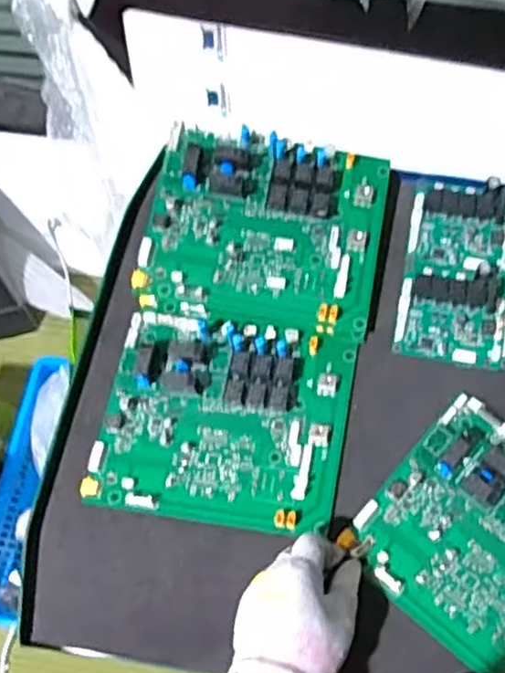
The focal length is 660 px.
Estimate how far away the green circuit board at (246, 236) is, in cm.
58.8
